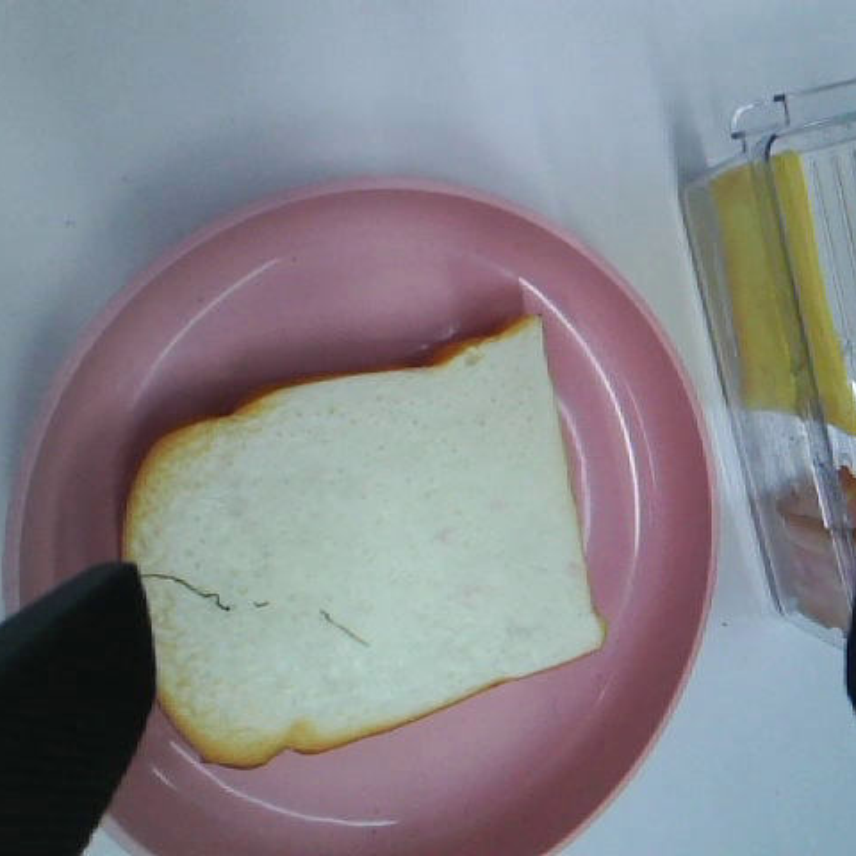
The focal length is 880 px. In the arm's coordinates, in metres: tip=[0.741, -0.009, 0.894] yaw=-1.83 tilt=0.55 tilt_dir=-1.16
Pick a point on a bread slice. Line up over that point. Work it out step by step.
Bread slice: pixel (355, 551)
Going straight down, the gripper lands at: (282, 486)
Error right in the picture ≈ 0.021 m
Error up in the picture ≈ -0.019 m
Picture right, in the arm's axes = (cos(yaw), sin(yaw)) = (cos(-1.83), sin(-1.83)) = (-0.256, -0.967)
Picture up, in the arm's axes = (-sin(yaw), cos(yaw)) = (0.967, -0.256)
Move = error right × picture right + error up × picture up = 0.021 × (-0.256, -0.967) + (-0.019) × (0.967, -0.256) = (-0.024, -0.015) m
New position = tip + move = (0.741, -0.009) + (-0.024, -0.015) = (0.717, -0.024) m
Length of the move = √((-0.024)² + (-0.015)²) = 0.028 m
Lined up before the move (within 0.02 m)? 0.028 ≥ 0.02, so no
